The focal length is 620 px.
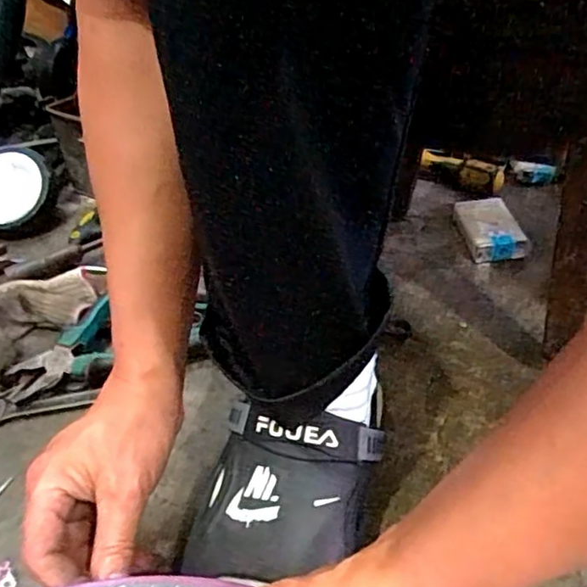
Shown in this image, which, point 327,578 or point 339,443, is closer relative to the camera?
point 327,578

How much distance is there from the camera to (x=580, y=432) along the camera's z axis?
0.735ft

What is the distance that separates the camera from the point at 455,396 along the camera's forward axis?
1.694 ft

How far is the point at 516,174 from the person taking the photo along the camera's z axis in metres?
0.754

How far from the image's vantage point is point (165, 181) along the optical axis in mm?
376

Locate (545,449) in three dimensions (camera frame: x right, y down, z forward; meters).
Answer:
(0.094, 0.058, 0.231)

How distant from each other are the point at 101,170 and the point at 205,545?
23.8 cm

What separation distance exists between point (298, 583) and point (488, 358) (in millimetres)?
333

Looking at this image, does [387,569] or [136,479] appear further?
[136,479]

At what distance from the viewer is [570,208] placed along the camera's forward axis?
1.460ft

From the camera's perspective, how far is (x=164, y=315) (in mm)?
382

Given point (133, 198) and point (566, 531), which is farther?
point (133, 198)

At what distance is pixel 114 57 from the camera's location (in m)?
0.359

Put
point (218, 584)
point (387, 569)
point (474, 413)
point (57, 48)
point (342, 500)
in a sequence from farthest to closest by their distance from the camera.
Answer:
point (57, 48)
point (474, 413)
point (342, 500)
point (218, 584)
point (387, 569)

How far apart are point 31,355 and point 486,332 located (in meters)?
0.419

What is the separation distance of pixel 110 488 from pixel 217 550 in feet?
0.248

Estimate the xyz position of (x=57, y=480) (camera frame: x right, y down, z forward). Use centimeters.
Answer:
(-13.4, 10.6, 34.3)

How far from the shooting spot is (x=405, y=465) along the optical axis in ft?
1.526

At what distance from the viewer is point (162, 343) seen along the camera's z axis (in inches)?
15.00

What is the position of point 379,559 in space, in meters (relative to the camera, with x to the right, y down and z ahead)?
(0.037, 0.114, 0.262)

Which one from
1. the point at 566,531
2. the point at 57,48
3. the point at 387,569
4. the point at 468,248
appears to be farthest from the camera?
the point at 57,48

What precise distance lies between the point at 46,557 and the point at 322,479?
0.160 metres
